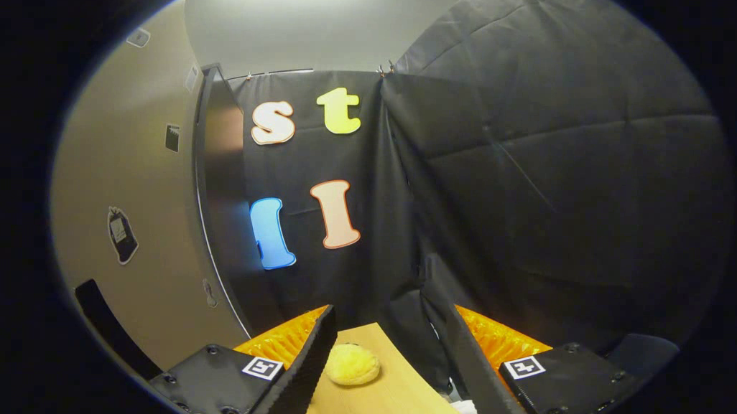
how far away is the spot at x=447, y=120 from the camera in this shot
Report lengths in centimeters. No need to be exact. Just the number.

61

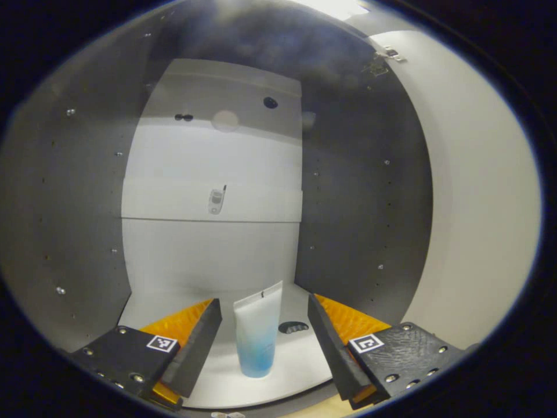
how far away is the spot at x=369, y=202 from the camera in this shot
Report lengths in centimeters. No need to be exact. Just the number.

26

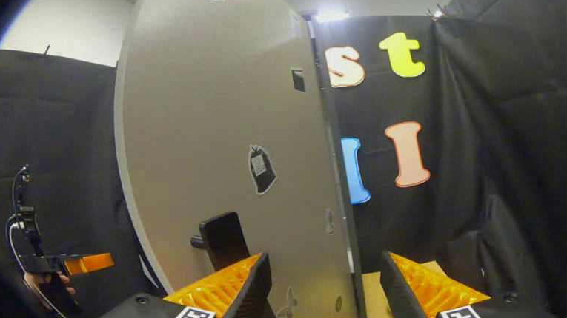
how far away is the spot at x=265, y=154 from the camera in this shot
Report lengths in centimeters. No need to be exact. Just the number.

24

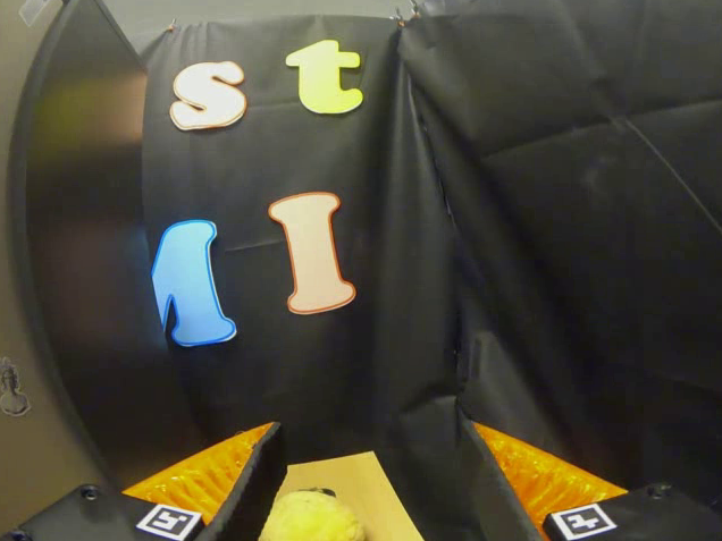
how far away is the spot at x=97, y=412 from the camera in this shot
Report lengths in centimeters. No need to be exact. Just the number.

26

